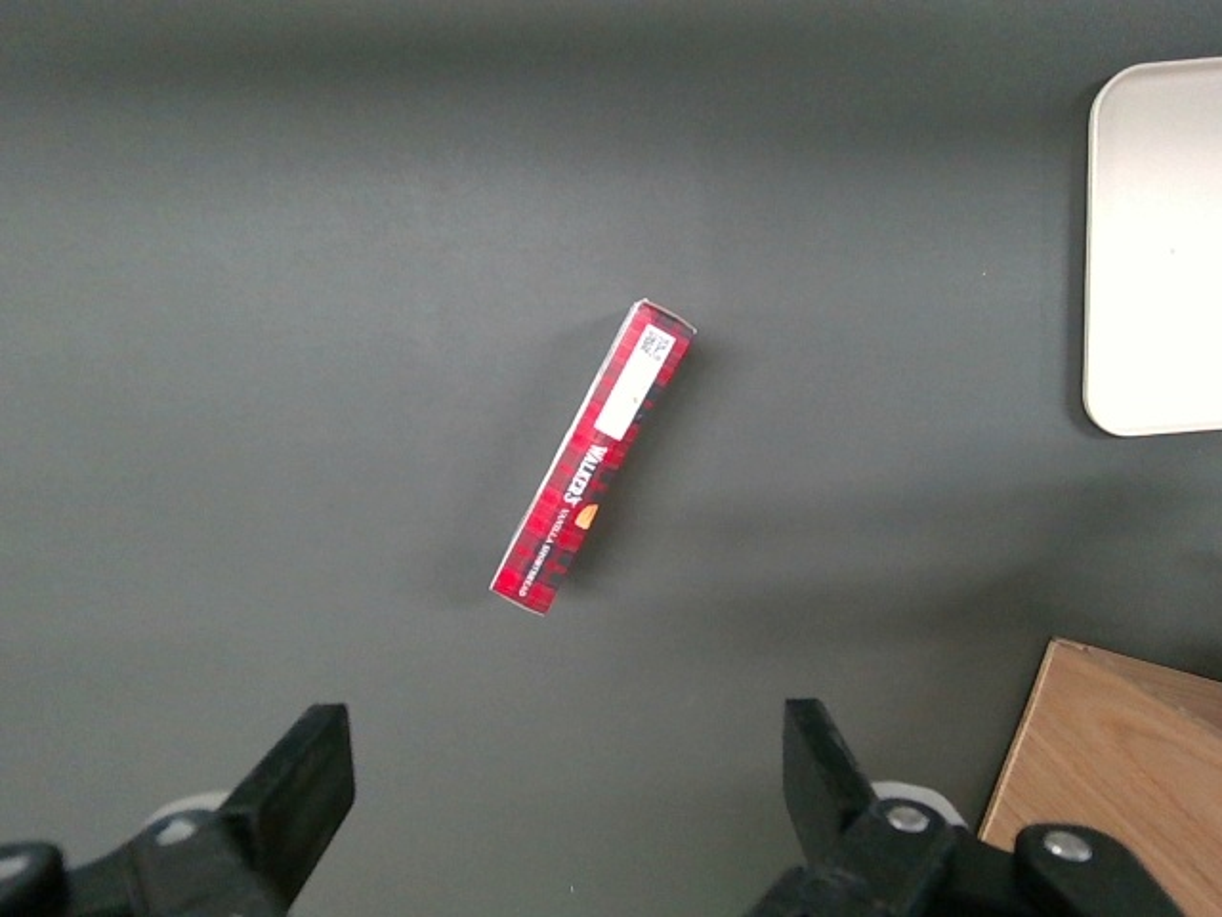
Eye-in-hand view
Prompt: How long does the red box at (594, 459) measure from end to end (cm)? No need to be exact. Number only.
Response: 22

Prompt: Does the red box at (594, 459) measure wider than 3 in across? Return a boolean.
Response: False

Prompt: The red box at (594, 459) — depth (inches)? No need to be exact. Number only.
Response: 19

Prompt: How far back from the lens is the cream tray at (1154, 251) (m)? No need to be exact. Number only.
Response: 0.55

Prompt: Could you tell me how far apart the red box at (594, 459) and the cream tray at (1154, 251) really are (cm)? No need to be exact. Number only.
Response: 45

